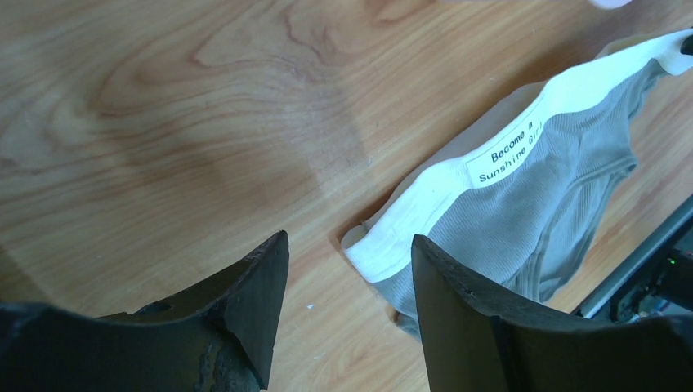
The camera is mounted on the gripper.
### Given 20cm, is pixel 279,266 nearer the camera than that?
yes

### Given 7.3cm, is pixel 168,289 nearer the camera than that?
no

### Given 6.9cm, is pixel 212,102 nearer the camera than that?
no

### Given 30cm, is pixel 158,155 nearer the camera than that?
yes

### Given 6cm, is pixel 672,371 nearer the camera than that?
yes

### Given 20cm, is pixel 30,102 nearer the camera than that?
yes

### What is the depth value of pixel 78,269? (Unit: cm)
roughly 13.8cm

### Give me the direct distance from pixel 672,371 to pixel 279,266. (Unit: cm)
roughly 11.2cm

